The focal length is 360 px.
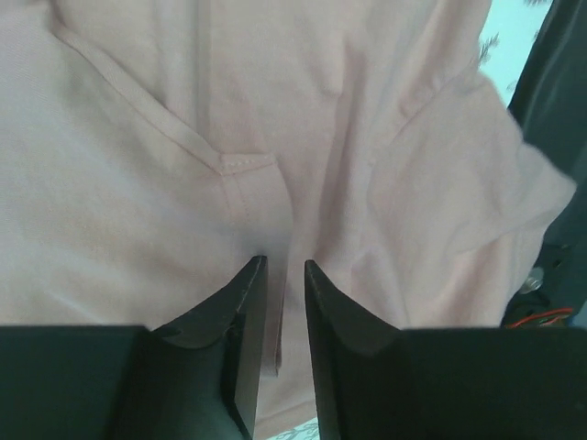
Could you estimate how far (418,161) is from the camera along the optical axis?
0.582ft

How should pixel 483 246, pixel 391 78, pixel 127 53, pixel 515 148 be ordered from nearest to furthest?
pixel 127 53
pixel 391 78
pixel 515 148
pixel 483 246

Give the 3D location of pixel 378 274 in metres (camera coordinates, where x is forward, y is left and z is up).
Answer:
(0.192, -0.049, -0.027)

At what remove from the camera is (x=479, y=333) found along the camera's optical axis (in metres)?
0.034

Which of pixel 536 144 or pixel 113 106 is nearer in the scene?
pixel 113 106

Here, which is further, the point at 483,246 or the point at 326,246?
the point at 483,246

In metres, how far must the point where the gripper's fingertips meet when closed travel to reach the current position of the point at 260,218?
0.029

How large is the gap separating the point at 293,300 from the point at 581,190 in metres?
0.193

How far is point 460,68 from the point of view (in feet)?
0.530

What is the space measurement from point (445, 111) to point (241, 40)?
0.099 meters

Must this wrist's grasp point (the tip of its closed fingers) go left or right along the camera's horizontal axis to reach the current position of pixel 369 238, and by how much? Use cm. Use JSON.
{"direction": "right", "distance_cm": 4.4}

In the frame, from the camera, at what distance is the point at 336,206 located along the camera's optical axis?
0.577 feet

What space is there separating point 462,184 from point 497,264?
0.075 meters

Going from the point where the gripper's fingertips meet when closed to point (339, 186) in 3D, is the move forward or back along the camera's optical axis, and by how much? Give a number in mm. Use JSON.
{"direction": "forward", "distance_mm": 23}

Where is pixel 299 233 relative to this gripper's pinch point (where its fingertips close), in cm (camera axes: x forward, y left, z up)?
(2.9, -0.8, 1.3)

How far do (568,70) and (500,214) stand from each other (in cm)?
8.1

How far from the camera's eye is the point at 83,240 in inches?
5.98

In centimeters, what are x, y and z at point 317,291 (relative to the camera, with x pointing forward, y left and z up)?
(10.4, -0.9, -2.0)

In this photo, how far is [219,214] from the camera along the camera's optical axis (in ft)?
0.535

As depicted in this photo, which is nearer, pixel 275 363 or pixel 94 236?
pixel 94 236

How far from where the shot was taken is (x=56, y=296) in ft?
0.519

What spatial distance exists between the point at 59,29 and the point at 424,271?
0.202 meters

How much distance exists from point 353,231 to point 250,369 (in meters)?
0.098

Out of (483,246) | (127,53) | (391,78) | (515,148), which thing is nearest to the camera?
(127,53)

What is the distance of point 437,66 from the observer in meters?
0.161

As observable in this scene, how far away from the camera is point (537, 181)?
0.643ft

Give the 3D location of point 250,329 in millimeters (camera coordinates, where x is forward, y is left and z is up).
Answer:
(93, 9, -28)
